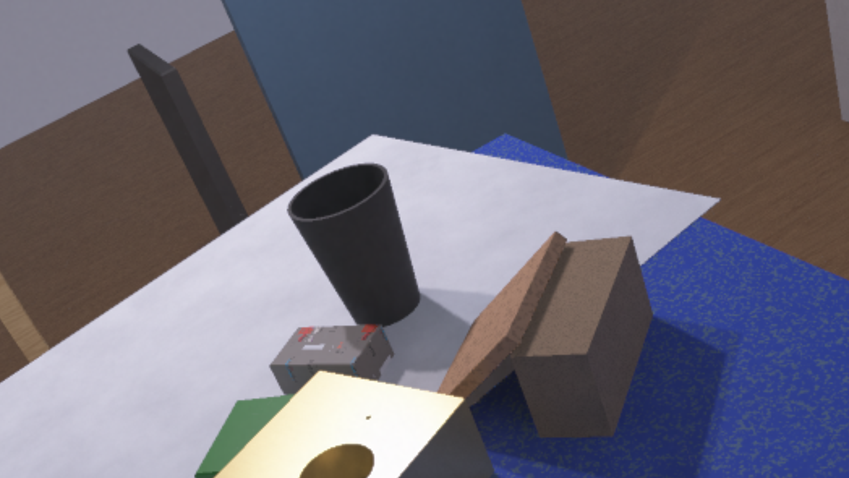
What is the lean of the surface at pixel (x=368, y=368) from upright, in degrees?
0°

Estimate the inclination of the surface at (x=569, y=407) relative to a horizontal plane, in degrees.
90°

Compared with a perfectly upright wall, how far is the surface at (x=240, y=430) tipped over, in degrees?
90°

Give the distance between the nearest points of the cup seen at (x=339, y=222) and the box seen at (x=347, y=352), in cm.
3 cm

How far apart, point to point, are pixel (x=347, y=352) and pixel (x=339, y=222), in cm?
9 cm

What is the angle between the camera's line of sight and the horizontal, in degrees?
27°

